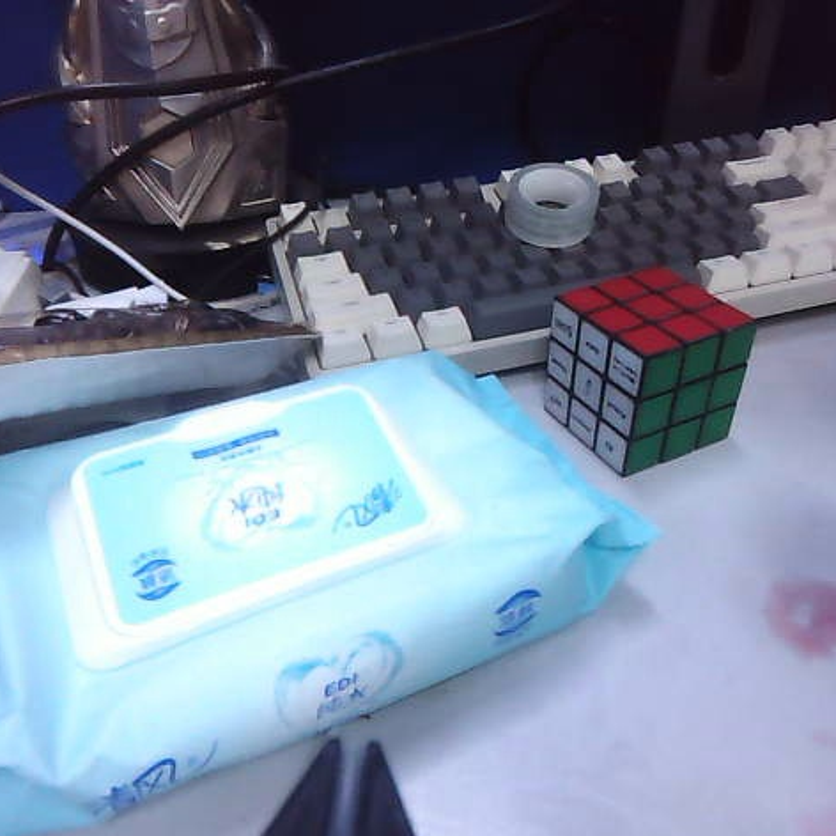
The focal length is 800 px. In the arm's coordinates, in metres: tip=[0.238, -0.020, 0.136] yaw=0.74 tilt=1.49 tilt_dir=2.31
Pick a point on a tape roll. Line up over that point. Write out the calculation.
Tape roll: pixel (548, 216)
Spot straight below the gripper: below the picture
Gap right in the picture ≈ 0.060 m
Gap up in the picture ≈ 0.326 m
Picture right, in the arm's axes = (cos(yaw), sin(yaw)) = (cos(0.74), sin(0.74)) = (0.738, 0.674)
Picture up, in the arm's axes = (-sin(yaw), cos(yaw)) = (-0.674, 0.738)
Move = gap right * picture right + gap up * picture up = 0.060 * (0.738, 0.674) + 0.326 * (-0.674, 0.738) = (-0.175, 0.281) m
New position = tip + move = (0.238, -0.020) + (-0.175, 0.281) = (0.063, 0.261) m
Distance to move = sqrt((-0.175)^2 + 0.281^2) = 0.331 m
Lined up already (within 0.02 m)? 0.331 >= 0.02, so no
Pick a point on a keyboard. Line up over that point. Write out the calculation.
Keyboard: pixel (799, 216)
Spot straight below the gripper: below the picture
Gap right in the picture ≈ 0.191 m
Gap up in the picture ≈ 0.348 m
Picture right, in the arm's axes = (cos(yaw), sin(yaw)) = (cos(0.74), sin(0.74)) = (0.738, 0.674)
Picture up, in the arm's axes = (-sin(yaw), cos(yaw)) = (-0.674, 0.738)
Move = gap right * picture right + gap up * picture up = 0.191 * (0.738, 0.674) + 0.348 * (-0.674, 0.738) = (-0.094, 0.386) m
New position = tip + move = (0.238, -0.020) + (-0.094, 0.386) = (0.144, 0.366) m
Distance to move = sqrt((-0.094)^2 + 0.386^2) = 0.397 m
Lined up already (within 0.02 m)? 0.397 >= 0.02, so no
